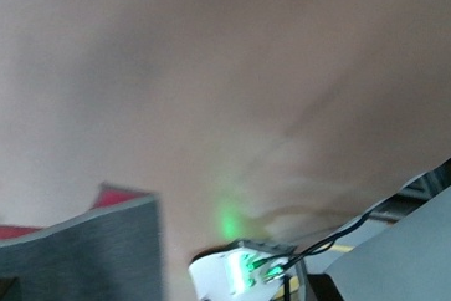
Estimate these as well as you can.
L/R of the dark grey cloth at pixel (87, 270) w.r.t. gripper ... left
approach-axis distance from the fingertips to the dark grey cloth at pixel (87, 270) ... 1.7 in
